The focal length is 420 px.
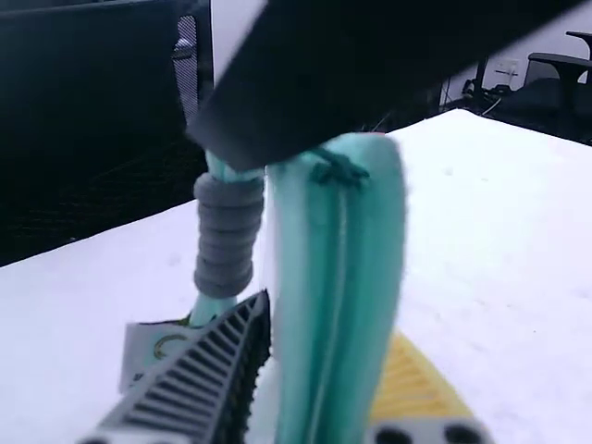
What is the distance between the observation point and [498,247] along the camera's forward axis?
38.4 cm

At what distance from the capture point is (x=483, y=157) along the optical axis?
518 millimetres

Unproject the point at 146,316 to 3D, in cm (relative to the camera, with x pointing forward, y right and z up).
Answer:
(33.0, -11.0, -7.8)

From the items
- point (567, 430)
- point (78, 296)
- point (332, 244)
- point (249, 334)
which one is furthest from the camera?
point (78, 296)

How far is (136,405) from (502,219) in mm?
415

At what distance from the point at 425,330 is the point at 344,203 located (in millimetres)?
263

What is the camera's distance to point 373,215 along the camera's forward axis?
79mm

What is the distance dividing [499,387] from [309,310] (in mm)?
249

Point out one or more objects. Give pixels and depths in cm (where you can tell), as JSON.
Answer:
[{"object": "pen", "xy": [225, 240]}, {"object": "teal pouch", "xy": [338, 277], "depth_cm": 8.2}]

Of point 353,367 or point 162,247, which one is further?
point 162,247

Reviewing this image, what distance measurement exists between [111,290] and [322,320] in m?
0.313

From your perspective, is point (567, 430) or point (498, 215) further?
point (498, 215)

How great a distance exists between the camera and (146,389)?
87 millimetres

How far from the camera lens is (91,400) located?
27.6 centimetres

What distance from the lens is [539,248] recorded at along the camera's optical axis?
383mm

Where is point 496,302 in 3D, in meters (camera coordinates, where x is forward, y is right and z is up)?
(0.331, 0.164, -0.068)

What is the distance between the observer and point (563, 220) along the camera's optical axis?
41.6 cm

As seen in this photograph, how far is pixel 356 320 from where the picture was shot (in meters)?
0.083
